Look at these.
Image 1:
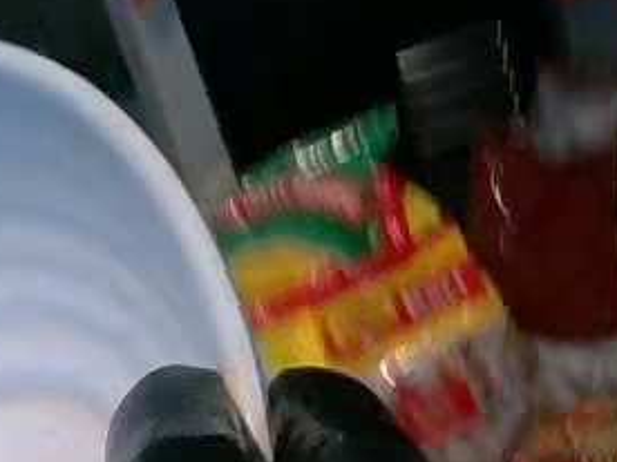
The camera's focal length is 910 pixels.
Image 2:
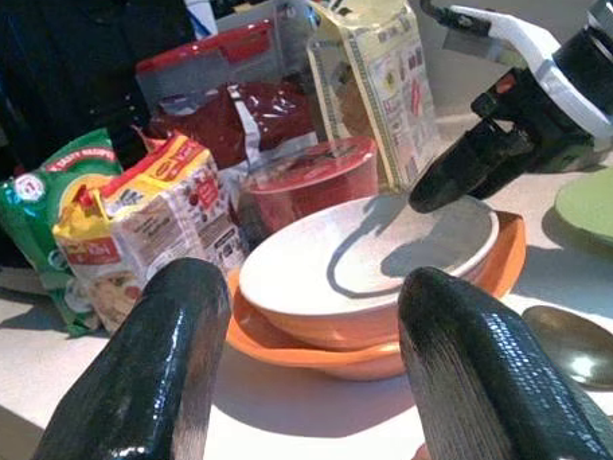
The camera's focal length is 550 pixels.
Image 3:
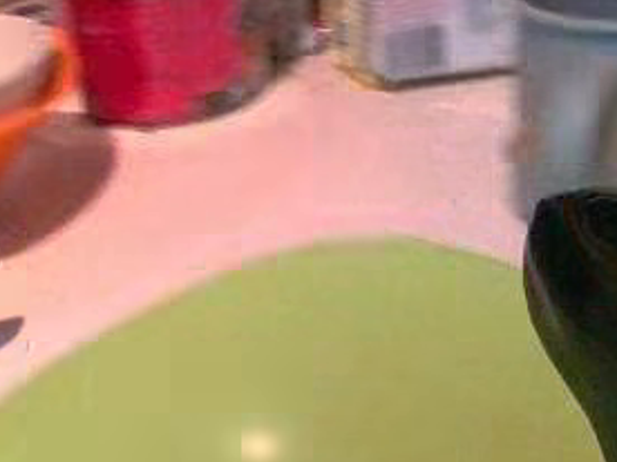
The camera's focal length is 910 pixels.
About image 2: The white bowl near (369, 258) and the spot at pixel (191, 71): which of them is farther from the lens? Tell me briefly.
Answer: The spot at pixel (191, 71), it's more distant.
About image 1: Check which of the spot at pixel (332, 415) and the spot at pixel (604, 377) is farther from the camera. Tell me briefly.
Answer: It would be the spot at pixel (604, 377).
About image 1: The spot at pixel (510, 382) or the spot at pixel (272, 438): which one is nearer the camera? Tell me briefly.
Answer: The spot at pixel (272, 438) is nearer.
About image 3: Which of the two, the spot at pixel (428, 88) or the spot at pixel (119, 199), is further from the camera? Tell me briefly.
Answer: It would be the spot at pixel (428, 88).
